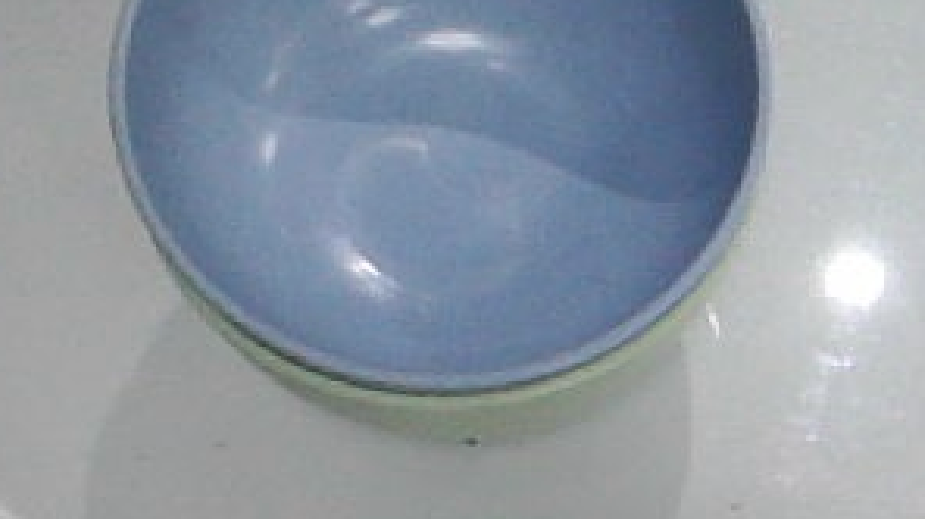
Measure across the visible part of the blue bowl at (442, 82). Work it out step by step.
Real size ≈ 13.5 cm
Opposite edges: (114, 95), (760, 95)
Size in pixels = 760 - 114 = 646 px
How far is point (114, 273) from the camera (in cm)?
38.6
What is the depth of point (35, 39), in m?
0.415
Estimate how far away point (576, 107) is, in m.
0.375
